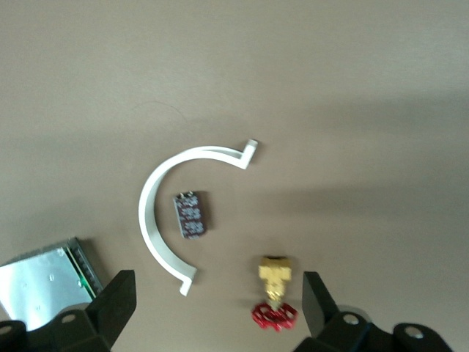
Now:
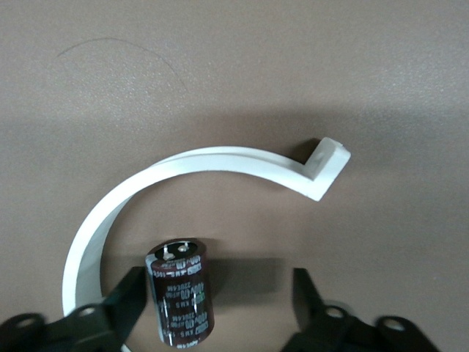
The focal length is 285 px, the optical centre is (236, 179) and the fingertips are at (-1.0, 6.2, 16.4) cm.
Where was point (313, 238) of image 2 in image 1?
[249, 188]
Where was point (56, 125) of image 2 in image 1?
[131, 141]
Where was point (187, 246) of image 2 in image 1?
[192, 194]
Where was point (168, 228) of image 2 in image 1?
[184, 186]
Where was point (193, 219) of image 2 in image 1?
[195, 181]
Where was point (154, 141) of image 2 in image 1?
[174, 145]
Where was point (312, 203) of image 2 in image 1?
[243, 170]
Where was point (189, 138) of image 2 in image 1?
[189, 143]
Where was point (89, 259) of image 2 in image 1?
[149, 202]
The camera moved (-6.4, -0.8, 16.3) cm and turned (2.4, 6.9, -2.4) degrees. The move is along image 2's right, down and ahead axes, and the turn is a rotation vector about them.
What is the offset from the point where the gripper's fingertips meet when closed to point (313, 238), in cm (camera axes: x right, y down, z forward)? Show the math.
Match in image 1: (249, 188)
Lens distortion: small
Corrected for the turn = (249, 188) rotated by (-2.4, -6.9, 2.4) degrees = (214, 200)
Shift in x = 214 - 313 = -99 px
Pixels from centre = 214 - 236 = -22 px
Depth = (focal length × move right - pixels from centre × move ahead) / shift = (285 × (-6.4) - (-22) × 16.3) / (-99) = (-1824 - (-358.6)) / (-99) = -1465.4 / (-99) = 14.8 cm
Right of the camera = (x - centre x) × depth / focal length = (313 - 236) × 14.8 / 285 = 4.0 cm
Down from the camera = (y - centre y) × depth / focal length = (238 - 179) × 14.8 / 285 = 3.1 cm
Offset = (right, down, depth) - fingertips = (4.0, 3.1, 14.8) - (-1.0, 6.2, 16.4) = (5.0, -3.1, -1.6) cm
Between the fingers? no
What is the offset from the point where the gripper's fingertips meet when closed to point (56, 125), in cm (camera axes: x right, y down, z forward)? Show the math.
Match in image 1: (131, 141)
Lens distortion: small
Corrected for the turn = (131, 141) rotated by (-2.4, -6.9, 2.4) degrees = (92, 146)
Shift in x = 92 - 56 = 36 px
Pixels from centre = 92 - 236 = -144 px
Depth = (focal length × move right - pixels from centre × move ahead) / shift = (285 × (-6.4) - (-144) × 16.3) / 36 = (-1824 - (-2347.2)) / 36 = 523.2 / 36 = 14.5 cm
Right of the camera = (x - centre x) × depth / focal length = (56 - 236) × 14.5 / 285 = -9.2 cm
Down from the camera = (y - centre y) × depth / focal length = (125 - 179) × 14.5 / 285 = -2.7 cm
Offset = (right, down, depth) - fingertips = (-9.2, -2.7, 14.5) - (-1.0, 6.2, 16.4) = (-8.2, -8.9, -1.9) cm
Between the fingers? no
